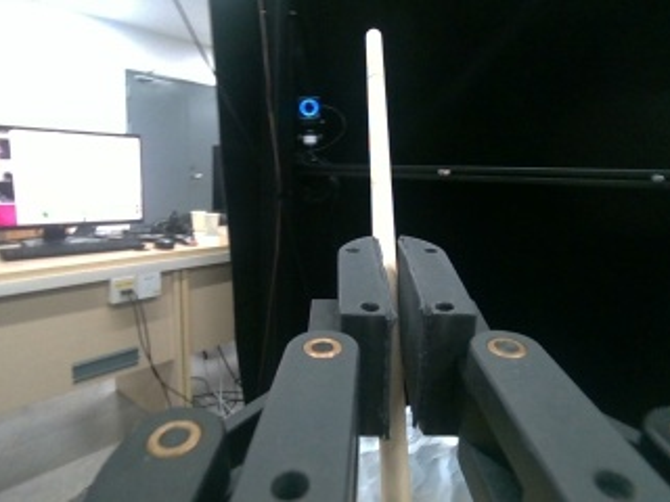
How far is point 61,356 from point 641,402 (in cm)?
158.3

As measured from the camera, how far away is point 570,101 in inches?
39.99

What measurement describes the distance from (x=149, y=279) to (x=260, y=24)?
35.83 inches

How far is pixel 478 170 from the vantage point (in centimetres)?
118.0

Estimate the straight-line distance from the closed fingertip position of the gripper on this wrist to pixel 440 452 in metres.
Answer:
0.25

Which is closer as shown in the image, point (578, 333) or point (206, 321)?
point (578, 333)

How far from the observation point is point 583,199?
1.03m

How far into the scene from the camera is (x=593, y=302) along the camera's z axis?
3.433 feet

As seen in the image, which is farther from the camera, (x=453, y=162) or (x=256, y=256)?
(x=256, y=256)

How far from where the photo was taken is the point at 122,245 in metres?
1.67

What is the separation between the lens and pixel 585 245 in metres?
1.04

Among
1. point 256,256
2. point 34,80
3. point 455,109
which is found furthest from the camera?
point 34,80

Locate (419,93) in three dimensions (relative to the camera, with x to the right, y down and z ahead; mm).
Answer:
(240, -446, 1273)

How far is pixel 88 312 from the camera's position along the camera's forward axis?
1439mm

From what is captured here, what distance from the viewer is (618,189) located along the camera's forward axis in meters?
0.98

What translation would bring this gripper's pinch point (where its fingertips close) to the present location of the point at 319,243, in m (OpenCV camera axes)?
(-0.068, -0.033, 1.536)

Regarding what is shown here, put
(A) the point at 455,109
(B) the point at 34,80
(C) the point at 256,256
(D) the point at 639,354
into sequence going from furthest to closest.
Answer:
(B) the point at 34,80
(C) the point at 256,256
(A) the point at 455,109
(D) the point at 639,354

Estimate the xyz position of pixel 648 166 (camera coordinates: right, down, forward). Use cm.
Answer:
(65.7, -17.8, 93.6)

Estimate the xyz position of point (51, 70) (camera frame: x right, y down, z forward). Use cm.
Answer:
(-227.9, -145.7, 363.3)

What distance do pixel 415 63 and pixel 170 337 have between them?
4.102ft

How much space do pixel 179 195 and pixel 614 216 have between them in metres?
4.32

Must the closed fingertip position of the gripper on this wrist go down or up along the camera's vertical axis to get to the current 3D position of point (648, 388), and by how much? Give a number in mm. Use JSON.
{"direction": "down", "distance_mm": 299}

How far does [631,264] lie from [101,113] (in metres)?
4.19

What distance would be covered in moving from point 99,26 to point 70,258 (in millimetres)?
3302

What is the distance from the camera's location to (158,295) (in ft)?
5.24

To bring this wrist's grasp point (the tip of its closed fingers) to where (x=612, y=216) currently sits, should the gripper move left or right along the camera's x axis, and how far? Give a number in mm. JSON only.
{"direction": "right", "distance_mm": 605}

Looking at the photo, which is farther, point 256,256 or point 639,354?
point 256,256
